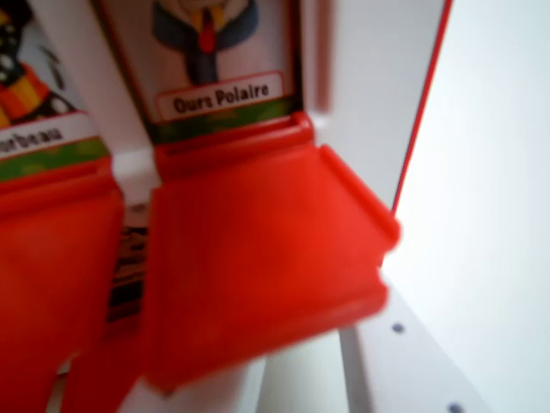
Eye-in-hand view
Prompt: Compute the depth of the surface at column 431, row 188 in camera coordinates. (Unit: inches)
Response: Approximately 4.2 in

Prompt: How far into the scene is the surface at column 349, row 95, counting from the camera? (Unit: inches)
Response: Approximately 1.9 in

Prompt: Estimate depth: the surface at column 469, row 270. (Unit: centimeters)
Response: Approximately 10.4 cm

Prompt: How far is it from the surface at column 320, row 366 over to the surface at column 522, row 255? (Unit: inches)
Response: Approximately 3.2 in

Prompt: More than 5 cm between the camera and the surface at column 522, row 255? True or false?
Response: True

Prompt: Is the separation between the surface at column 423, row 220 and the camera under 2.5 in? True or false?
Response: False

